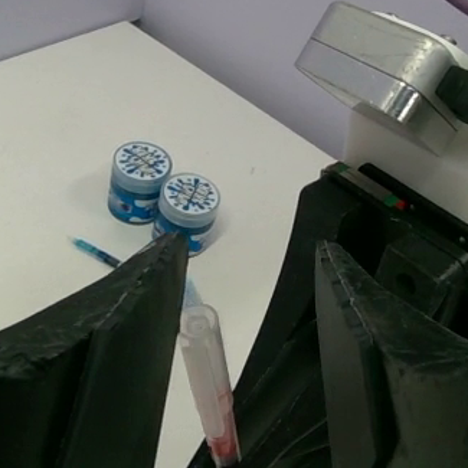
[request] I need to center on the pen near (200, 327). Shift left or right? Tell me briefly.
[reply] Left.
[request] Range to the pen near (200, 327)? Tell me briefly.
[reply] 14.4 centimeters or so.
